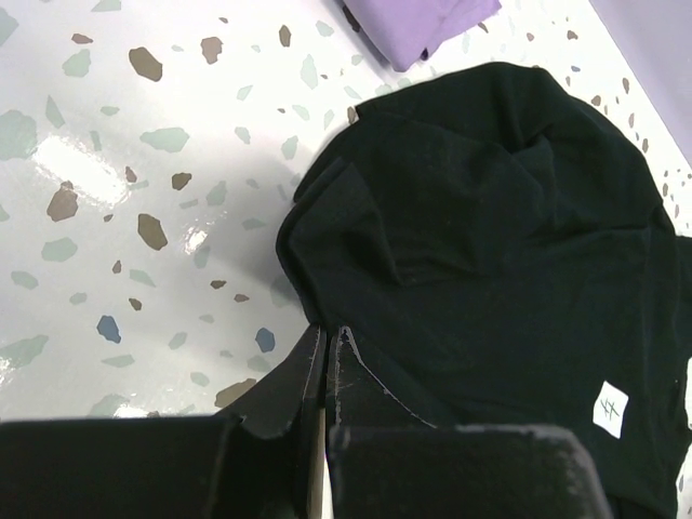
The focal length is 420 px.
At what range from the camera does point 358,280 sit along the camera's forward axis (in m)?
0.280

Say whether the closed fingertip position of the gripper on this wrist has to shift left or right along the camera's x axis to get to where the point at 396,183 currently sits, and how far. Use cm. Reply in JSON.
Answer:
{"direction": "right", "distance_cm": 3.7}

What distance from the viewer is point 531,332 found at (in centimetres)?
37.5

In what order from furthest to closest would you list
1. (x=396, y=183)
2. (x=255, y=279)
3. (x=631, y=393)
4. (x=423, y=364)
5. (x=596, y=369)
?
(x=631, y=393), (x=596, y=369), (x=423, y=364), (x=396, y=183), (x=255, y=279)

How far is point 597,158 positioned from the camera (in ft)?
1.326

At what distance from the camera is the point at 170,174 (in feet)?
0.770

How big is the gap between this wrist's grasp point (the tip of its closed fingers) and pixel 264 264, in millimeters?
126

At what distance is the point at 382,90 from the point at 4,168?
23.2cm

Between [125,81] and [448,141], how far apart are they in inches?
8.02

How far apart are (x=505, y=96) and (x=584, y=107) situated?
11.8 centimetres

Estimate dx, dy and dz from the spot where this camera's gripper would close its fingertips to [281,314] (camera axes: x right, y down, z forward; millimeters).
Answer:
(-37, 8, 120)

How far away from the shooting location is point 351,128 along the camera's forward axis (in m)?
0.291

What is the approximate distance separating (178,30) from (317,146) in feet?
0.337

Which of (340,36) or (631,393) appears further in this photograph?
(631,393)

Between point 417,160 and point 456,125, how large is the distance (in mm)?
75

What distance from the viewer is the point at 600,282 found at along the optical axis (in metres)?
0.427

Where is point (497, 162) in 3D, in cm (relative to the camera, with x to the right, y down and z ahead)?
(10.7, -7.4, 30.9)

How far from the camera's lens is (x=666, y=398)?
50.1 centimetres

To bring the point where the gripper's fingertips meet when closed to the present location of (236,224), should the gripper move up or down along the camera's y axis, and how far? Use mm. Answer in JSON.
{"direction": "up", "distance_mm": 48}

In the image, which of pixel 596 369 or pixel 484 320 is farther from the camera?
pixel 596 369

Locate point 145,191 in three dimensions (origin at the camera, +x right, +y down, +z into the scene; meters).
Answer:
(-0.113, -0.039, 0.228)

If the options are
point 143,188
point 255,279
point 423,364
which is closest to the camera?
point 143,188

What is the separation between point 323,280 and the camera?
0.862ft

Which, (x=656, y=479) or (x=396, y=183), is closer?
(x=396, y=183)

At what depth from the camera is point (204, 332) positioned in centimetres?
24.4

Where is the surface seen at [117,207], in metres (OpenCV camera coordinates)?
(-0.125, -0.030, 0.221)

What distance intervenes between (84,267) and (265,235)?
0.098m
